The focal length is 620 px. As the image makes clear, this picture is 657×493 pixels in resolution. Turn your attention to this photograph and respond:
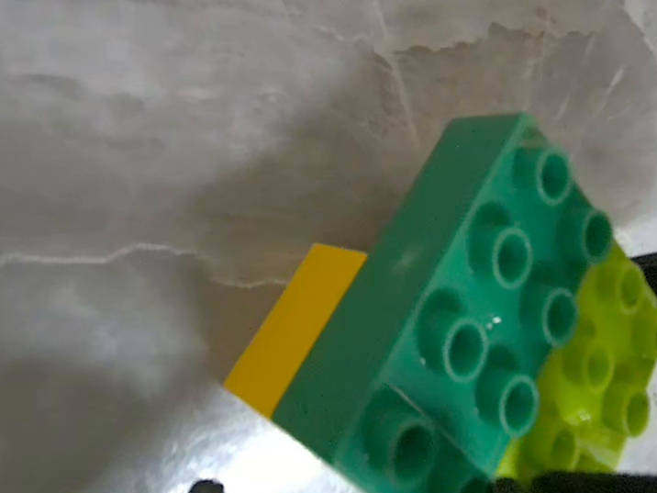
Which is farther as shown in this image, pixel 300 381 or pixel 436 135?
pixel 436 135

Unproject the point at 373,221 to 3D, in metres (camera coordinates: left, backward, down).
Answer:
(-0.010, -0.138, -0.006)

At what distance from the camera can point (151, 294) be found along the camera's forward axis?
11.3cm

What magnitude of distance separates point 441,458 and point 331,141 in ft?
0.204

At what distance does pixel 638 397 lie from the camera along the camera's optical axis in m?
0.125

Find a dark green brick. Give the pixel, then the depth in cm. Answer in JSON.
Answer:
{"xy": [464, 330], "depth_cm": 10.0}

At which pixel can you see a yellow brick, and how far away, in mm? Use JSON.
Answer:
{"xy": [295, 330], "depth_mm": 117}

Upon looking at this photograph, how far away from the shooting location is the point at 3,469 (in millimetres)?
104

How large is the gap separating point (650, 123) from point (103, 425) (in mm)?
177

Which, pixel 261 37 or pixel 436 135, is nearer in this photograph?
pixel 261 37

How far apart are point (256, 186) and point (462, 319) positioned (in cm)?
4.8

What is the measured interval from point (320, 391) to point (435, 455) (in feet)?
0.065

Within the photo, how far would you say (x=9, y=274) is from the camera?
101mm

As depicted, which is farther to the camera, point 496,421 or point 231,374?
point 231,374

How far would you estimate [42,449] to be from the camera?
0.350 feet

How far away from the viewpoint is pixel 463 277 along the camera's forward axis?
0.334 ft

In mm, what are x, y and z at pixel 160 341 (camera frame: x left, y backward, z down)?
(30, -115, 15)

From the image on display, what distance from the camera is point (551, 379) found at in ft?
0.372

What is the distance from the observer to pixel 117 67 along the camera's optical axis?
10.6 centimetres
